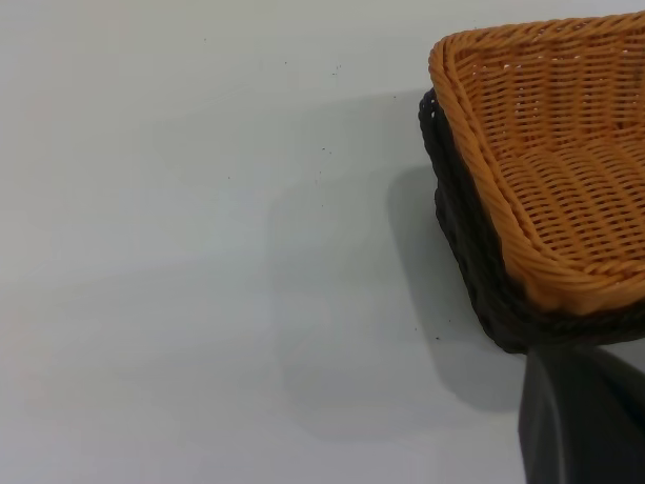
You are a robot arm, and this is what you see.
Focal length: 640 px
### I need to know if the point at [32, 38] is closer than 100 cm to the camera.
yes

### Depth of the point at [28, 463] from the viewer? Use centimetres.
39.5 cm

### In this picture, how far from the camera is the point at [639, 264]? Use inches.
13.1 in

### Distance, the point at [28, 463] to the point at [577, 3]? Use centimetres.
64.5 cm

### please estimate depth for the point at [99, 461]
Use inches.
15.6 in

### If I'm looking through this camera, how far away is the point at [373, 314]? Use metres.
0.457 m

